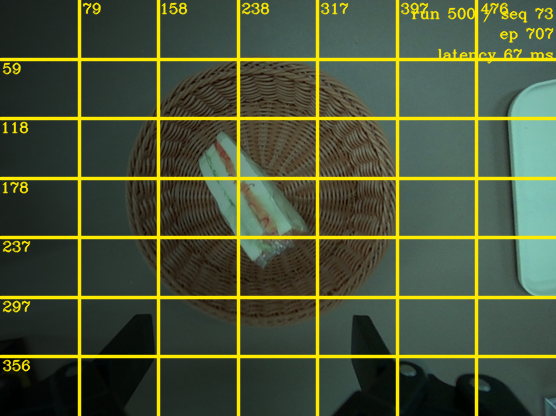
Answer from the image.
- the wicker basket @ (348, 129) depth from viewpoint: 0.364 m
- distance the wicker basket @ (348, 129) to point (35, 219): 0.401 m
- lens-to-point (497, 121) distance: 0.393 m
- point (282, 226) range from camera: 0.290 m
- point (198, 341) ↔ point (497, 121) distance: 0.468 m
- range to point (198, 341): 0.457 m
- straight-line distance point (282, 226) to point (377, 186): 0.133 m
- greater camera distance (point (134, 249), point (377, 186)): point (134, 249)
